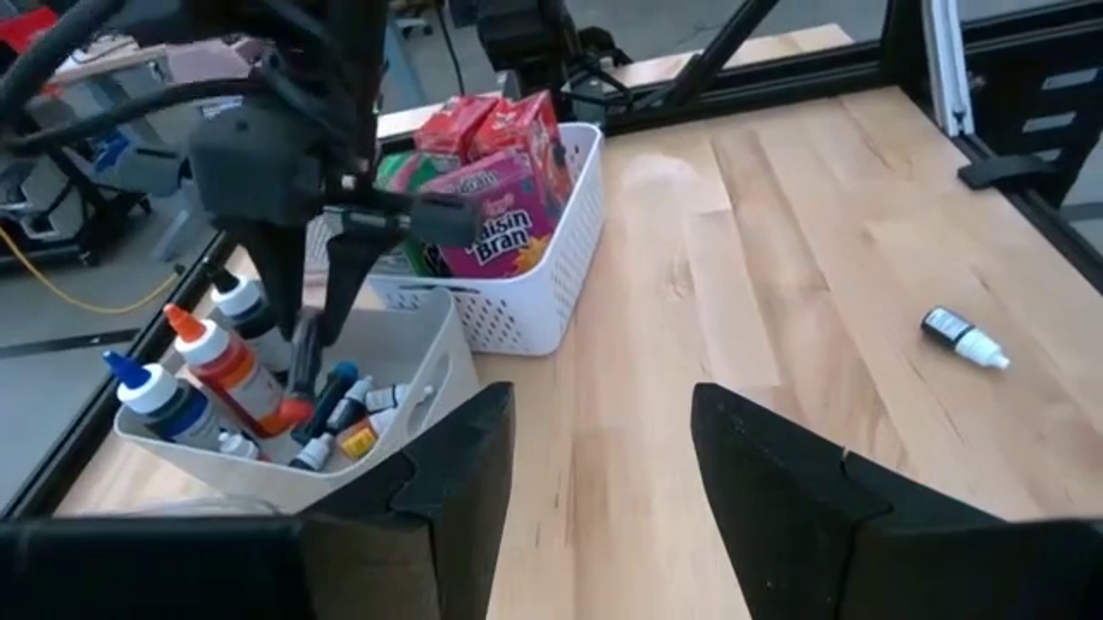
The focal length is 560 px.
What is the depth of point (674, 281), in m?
0.438
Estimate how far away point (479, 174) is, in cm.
35.9
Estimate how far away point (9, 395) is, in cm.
199.9
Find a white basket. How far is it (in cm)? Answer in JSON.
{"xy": [514, 310], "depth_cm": 37.0}
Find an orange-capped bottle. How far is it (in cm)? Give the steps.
Position in the image: (224, 364)
Edges: (167, 306), (287, 429)
Apparent size = √((287 − 167)² + (429 − 306)²) = 172 px
True size ≈ 12.0 cm
Distance = focal length × true size ÷ apparent size = 560 × 12.0 ÷ 172 = 39.1 cm
